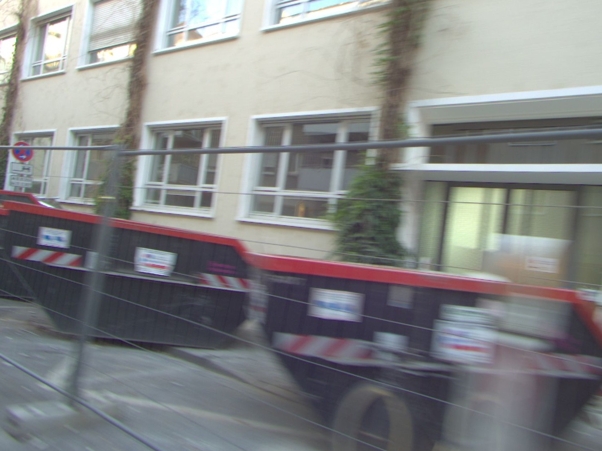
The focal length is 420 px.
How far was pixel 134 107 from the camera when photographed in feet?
36.5

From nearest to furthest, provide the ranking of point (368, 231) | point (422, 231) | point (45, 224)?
point (45, 224) → point (368, 231) → point (422, 231)

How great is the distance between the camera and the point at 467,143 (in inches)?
65.9

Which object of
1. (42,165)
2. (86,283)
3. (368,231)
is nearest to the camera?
(86,283)

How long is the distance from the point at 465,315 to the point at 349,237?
3.74 meters

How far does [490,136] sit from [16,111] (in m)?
17.6

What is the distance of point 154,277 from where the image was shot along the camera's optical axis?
18.1 ft

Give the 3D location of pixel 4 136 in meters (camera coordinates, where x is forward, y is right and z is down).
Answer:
(15.40, -10.21, -2.94)

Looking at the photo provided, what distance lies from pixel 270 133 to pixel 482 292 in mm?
7680

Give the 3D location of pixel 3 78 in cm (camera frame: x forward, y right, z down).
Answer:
(1498, -995, -473)

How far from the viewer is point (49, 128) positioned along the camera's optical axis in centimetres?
1393

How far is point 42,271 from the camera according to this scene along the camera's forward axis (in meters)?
3.64

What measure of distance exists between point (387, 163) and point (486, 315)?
12.3 feet

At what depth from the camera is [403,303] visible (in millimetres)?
3288

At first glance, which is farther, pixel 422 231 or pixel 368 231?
pixel 422 231

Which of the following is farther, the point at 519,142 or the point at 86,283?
the point at 86,283

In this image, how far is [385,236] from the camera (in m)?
6.58

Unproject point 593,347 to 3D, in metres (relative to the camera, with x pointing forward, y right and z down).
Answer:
(3.56, 2.60, 1.04)

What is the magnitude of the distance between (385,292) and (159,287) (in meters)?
3.36

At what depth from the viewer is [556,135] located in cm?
145

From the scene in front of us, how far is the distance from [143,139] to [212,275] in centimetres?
673

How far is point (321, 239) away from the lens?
7.68 m

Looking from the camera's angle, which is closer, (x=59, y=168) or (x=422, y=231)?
(x=422, y=231)
